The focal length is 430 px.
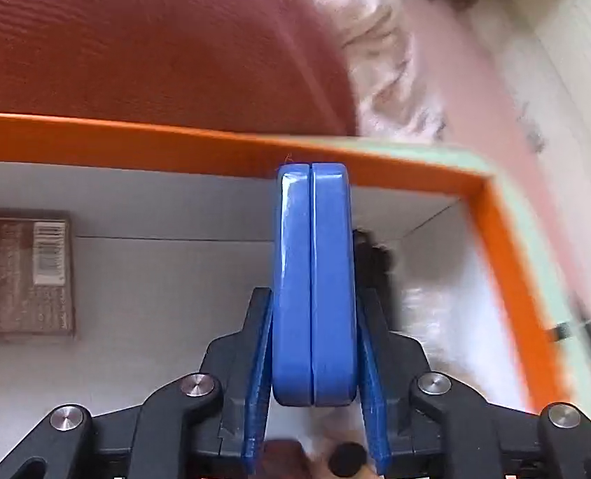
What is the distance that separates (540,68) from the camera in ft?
2.454

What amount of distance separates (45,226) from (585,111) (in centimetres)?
88.1

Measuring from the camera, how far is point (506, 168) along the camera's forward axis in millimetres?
657

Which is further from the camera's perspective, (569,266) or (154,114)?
(569,266)

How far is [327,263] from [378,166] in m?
0.058

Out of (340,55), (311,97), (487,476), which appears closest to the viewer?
(487,476)

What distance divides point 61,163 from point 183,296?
0.228 ft

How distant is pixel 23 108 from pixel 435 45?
0.751 meters

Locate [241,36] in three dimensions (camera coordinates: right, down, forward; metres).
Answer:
(-0.025, -0.092, 0.178)

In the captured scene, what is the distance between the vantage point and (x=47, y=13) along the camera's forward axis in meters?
0.124

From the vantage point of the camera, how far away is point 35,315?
11.4 centimetres

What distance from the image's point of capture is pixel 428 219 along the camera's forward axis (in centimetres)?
19.2

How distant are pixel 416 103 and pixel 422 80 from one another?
5.7 centimetres

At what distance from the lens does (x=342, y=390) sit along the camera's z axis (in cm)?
9.4

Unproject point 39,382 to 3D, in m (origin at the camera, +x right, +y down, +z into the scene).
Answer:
(-0.086, 0.050, 0.121)

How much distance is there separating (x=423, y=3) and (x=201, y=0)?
79.3 centimetres

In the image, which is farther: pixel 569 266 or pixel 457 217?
pixel 569 266

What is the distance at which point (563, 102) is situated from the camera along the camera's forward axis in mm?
713

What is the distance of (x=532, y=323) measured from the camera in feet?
0.490

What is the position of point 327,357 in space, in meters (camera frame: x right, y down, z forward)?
(0.007, 0.027, 0.096)

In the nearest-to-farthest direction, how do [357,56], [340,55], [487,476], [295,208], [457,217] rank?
[487,476], [295,208], [457,217], [340,55], [357,56]

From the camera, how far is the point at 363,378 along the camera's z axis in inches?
3.76
